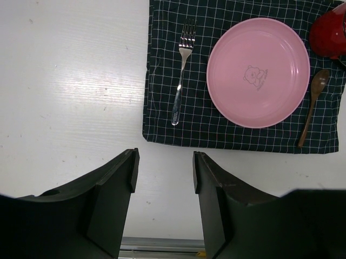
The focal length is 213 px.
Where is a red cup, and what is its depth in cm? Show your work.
Position in the image: (330, 32)
Edges: (327, 11), (327, 57)
Size in the image = 57 - 11 = 46 px
Real size ≈ 8.0 cm
Distance from the camera = focal length * real size / size in the image = 213 * 8.0 / 46 = 37.0 cm
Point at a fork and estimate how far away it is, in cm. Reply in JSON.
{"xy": [182, 70], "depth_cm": 39.3}
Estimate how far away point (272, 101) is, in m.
0.422
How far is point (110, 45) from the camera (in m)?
0.386
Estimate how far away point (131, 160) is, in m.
0.140
